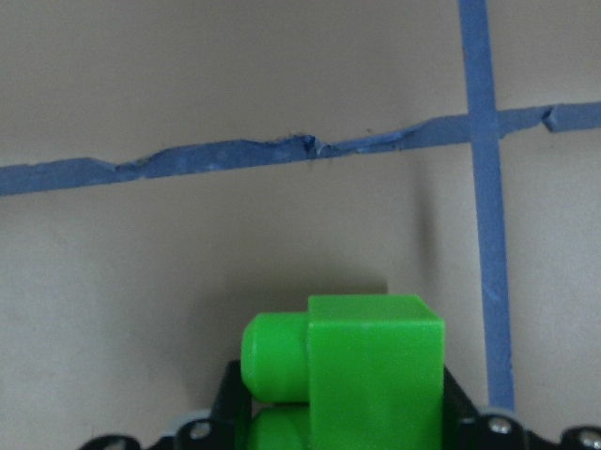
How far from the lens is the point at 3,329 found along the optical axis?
162mm

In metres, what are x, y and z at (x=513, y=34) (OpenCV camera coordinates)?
(0.075, -0.068, 0.155)

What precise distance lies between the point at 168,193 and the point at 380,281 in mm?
84

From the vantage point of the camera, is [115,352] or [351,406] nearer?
[351,406]

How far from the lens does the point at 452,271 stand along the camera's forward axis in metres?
0.164

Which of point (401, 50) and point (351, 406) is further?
point (401, 50)

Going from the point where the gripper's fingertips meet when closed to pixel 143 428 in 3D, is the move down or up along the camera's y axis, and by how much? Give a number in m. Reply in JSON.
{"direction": "down", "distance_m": 0.021}

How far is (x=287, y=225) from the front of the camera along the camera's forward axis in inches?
6.31

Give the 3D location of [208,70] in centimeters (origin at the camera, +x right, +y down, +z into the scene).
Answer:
(-3.3, -5.4, 15.4)

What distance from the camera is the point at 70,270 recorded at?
0.161 m

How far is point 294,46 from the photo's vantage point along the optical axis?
153 mm

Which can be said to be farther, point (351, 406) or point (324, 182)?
point (324, 182)

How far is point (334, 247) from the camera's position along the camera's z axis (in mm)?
161

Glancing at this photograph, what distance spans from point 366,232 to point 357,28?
0.073 metres

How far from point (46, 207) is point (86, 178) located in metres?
0.018

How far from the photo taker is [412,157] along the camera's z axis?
0.520 feet

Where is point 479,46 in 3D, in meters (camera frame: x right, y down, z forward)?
(0.063, -0.064, 0.155)

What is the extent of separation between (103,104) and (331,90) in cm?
8.0

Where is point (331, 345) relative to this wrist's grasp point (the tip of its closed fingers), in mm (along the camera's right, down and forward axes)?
(-4, -24, -37)

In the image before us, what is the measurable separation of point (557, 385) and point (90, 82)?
20.9 centimetres

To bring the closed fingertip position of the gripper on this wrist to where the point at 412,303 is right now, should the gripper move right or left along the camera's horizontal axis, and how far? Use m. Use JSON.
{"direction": "right", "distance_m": 0.023}

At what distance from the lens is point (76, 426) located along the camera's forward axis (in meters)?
0.167

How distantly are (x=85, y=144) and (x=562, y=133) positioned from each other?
173 mm

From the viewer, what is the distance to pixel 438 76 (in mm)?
156

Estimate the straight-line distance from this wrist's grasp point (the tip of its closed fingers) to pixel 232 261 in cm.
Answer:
5.8
